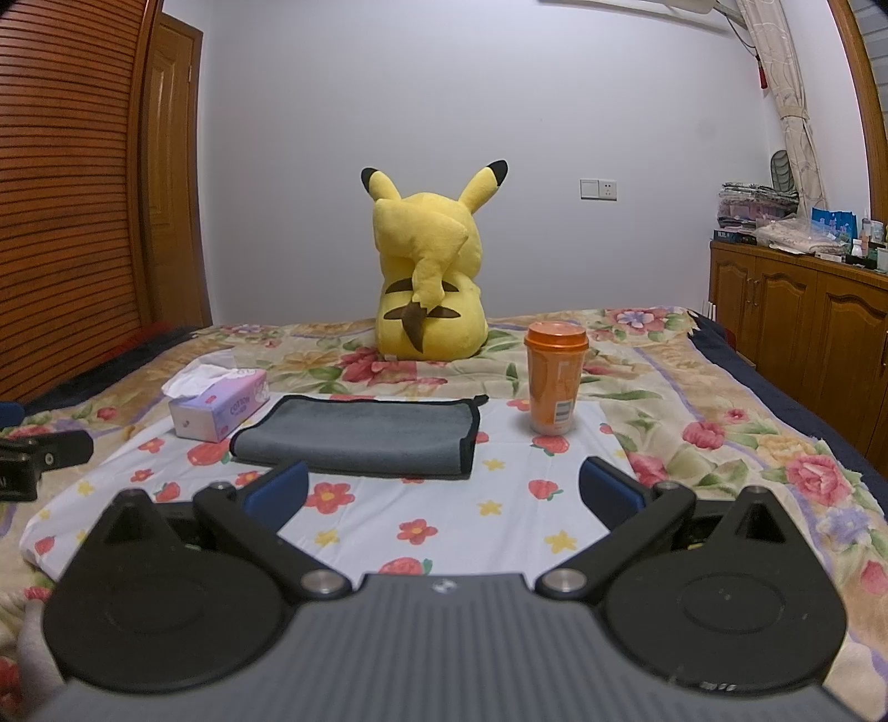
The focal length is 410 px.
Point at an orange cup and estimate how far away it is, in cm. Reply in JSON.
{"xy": [556, 347], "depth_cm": 48.0}
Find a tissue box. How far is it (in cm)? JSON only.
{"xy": [208, 417], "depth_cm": 49.7}
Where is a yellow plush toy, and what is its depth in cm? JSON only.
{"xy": [430, 317], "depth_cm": 82.6}
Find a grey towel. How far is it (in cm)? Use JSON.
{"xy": [374, 437], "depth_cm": 50.7}
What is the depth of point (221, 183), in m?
1.761
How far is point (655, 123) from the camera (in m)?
1.498
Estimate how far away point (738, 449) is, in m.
0.468
